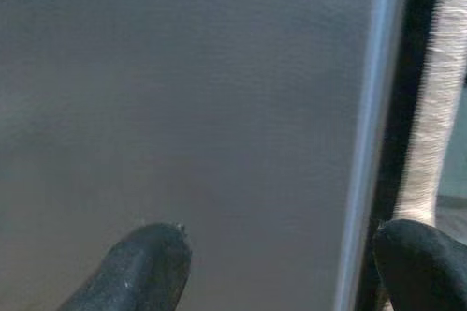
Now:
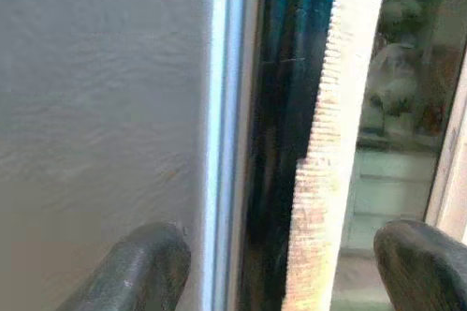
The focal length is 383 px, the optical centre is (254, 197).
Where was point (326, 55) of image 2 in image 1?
out of view
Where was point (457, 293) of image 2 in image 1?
on the gripper
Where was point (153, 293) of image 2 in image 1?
on the gripper
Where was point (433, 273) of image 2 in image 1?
on the gripper
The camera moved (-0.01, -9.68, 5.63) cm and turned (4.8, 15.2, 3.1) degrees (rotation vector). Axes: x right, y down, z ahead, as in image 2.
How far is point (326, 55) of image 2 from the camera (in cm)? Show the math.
Same point in image 1: out of view, so can't triangulate
Depth by eye ~ 9.5 cm
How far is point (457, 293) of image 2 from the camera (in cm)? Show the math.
Same point in image 1: it moves with the camera, so can't triangulate
Depth by eye ~ 6.5 cm
